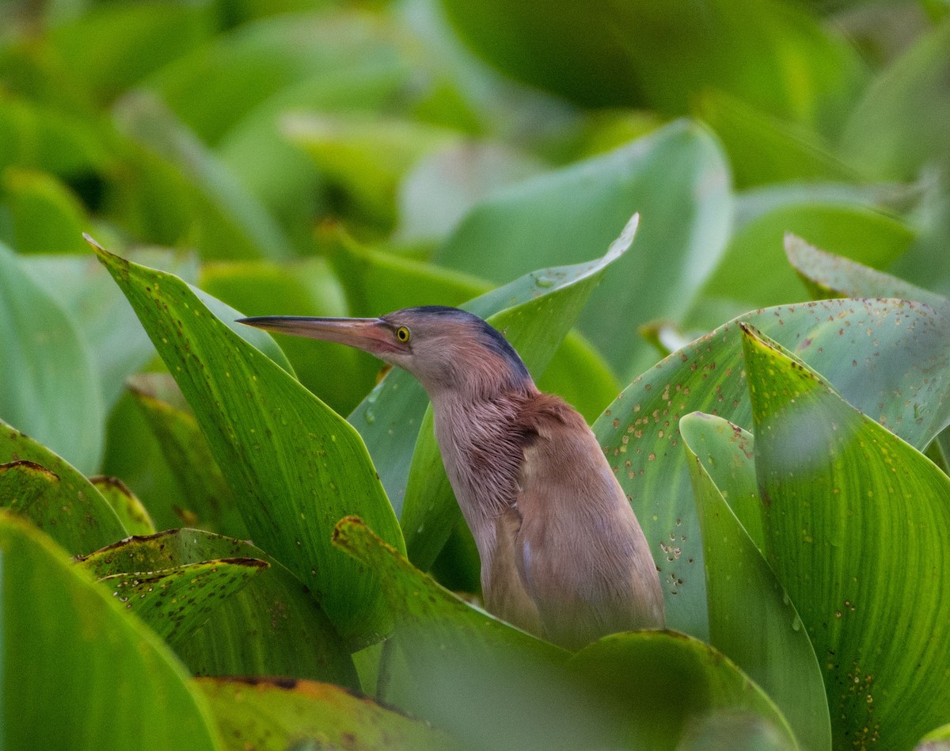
Between the broad green leaf at column 271, row 446 and the spot at pixel column 381, row 430, the one closer to the camera is the broad green leaf at column 271, row 446.
The picture puts the leaf with brown edge at column 244, row 615 at a depth of sixty-three centimetres.
The estimated depth of the spot at pixel column 845, row 418 from the camera is fifty-eight centimetres.
